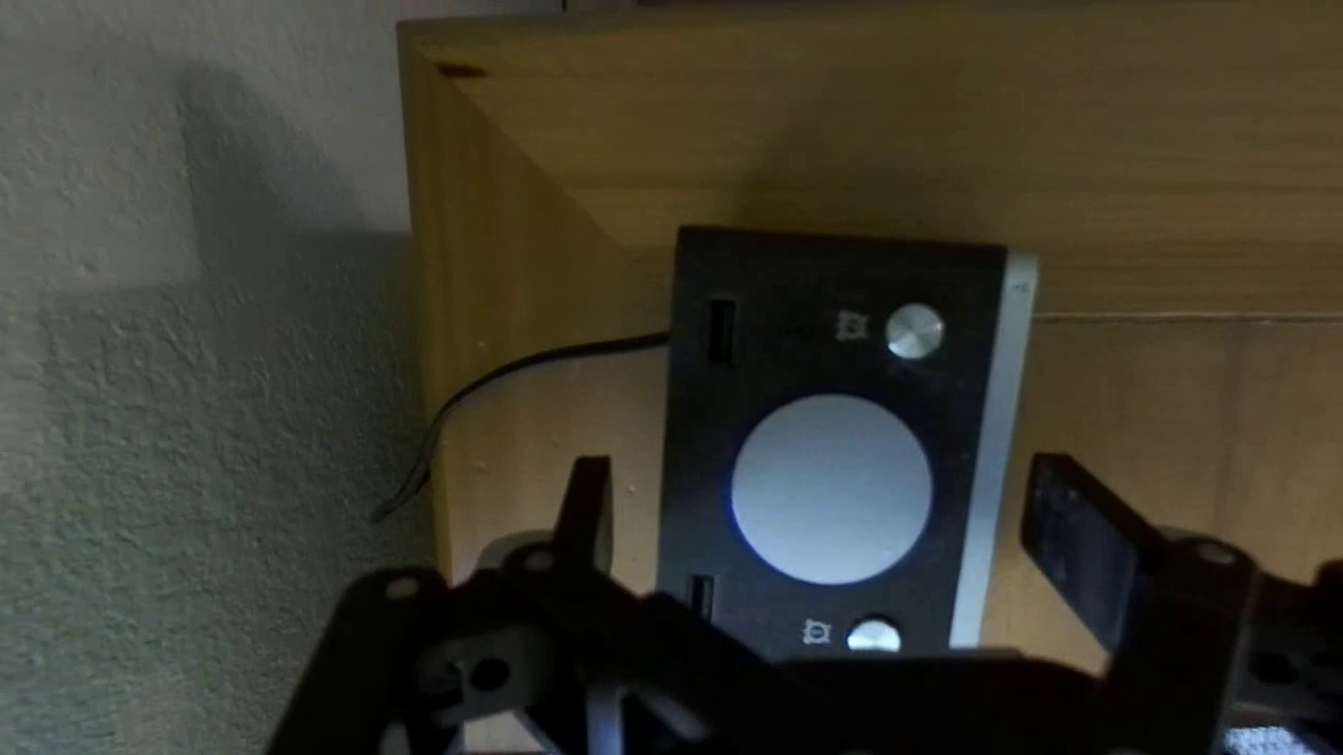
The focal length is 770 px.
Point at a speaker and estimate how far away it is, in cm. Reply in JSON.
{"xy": [851, 337], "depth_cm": 14.7}
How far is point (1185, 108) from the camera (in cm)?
19.6
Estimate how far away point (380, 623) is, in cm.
9.9
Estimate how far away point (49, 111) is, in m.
0.195
